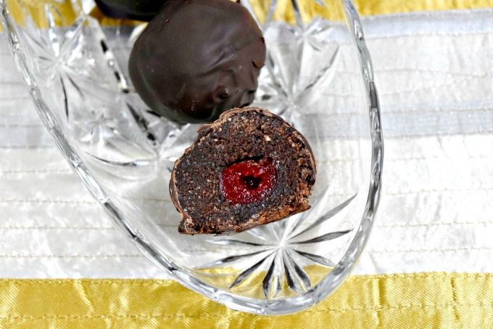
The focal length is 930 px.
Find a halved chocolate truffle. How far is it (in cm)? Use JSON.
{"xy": [242, 174], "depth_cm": 25.6}
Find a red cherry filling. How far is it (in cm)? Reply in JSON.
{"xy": [249, 181], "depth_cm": 25.7}
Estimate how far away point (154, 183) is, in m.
0.290
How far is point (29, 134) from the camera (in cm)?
29.6
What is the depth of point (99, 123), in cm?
29.5
